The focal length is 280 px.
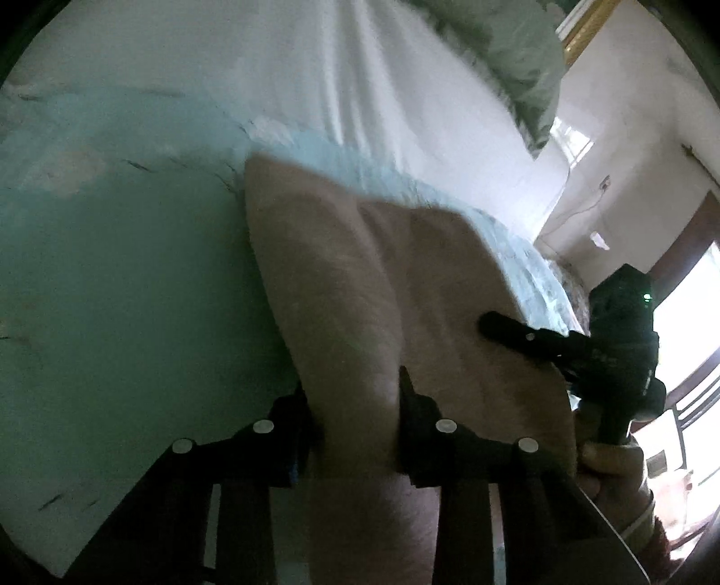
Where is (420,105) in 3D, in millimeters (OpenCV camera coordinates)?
(104, -301, 342)

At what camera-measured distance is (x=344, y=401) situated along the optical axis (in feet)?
0.305

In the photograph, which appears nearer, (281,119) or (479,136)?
(281,119)

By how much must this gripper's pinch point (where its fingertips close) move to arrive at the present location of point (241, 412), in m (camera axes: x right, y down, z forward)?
(-0.068, 0.033, 0.019)

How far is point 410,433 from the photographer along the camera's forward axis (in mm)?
79

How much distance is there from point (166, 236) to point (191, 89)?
0.251 m

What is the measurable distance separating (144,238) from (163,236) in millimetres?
17

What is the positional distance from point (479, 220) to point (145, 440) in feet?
1.886

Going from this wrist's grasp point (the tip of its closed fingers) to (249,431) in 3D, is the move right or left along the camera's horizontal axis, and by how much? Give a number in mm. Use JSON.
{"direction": "left", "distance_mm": 32}

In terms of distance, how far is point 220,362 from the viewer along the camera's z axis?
159 mm

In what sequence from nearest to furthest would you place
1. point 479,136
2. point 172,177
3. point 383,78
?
point 172,177
point 383,78
point 479,136

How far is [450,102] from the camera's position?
1.184ft

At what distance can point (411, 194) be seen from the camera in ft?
1.235

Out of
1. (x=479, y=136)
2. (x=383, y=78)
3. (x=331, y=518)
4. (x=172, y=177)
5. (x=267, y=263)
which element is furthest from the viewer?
(x=479, y=136)

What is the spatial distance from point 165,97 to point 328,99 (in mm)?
224

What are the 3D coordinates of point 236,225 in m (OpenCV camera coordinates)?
(-0.101, -0.064, 0.217)

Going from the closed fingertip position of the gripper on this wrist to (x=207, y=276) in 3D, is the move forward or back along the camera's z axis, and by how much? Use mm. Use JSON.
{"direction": "forward", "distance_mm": 53}

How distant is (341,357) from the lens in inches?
4.06

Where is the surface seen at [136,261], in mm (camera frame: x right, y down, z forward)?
(-157, -28, 154)

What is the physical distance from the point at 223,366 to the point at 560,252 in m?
1.841

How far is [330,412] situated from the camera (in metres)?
0.093

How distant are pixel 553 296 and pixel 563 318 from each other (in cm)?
6.2

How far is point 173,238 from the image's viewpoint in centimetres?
18.0

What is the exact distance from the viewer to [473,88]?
36.0cm

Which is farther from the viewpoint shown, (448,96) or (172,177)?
(448,96)

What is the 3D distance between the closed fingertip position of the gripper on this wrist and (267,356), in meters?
0.076

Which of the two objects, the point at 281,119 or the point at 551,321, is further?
the point at 551,321
